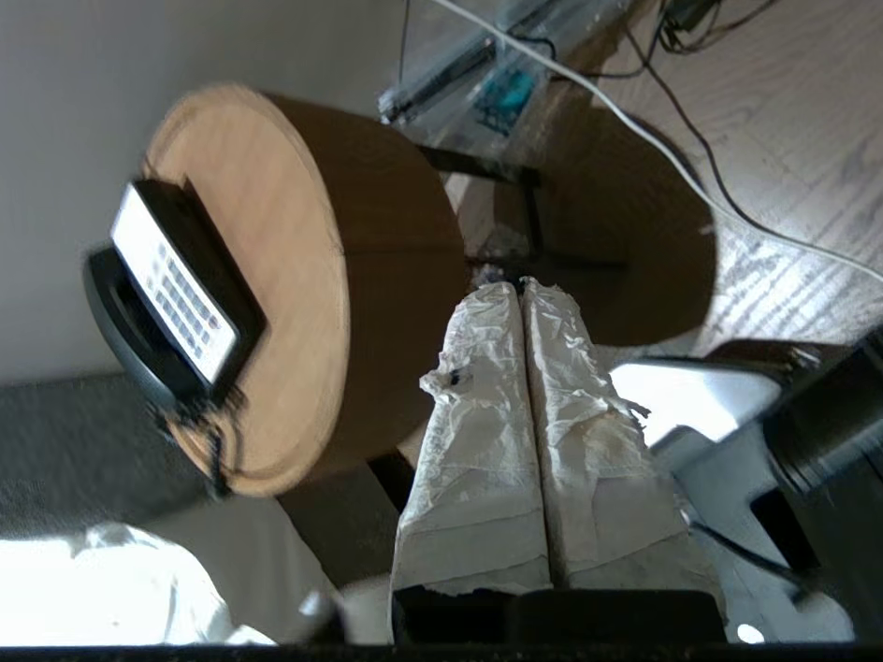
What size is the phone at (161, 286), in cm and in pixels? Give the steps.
True span ≈ 21.0 cm
Opposite edges: (119, 210), (225, 398)
Apparent span = √((225 - 119)² + (398 - 210)²) = 216 px
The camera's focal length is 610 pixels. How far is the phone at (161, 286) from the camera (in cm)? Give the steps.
Distance = focal length × true span / apparent span = 610 × 21.0 / 216 = 59.3 cm
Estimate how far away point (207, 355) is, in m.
0.572
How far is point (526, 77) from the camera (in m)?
0.852
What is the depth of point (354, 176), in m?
0.494
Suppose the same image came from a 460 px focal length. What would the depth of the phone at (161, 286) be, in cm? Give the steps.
Distance = focal length × true span / apparent span = 460 × 21.0 / 216 = 44.7 cm
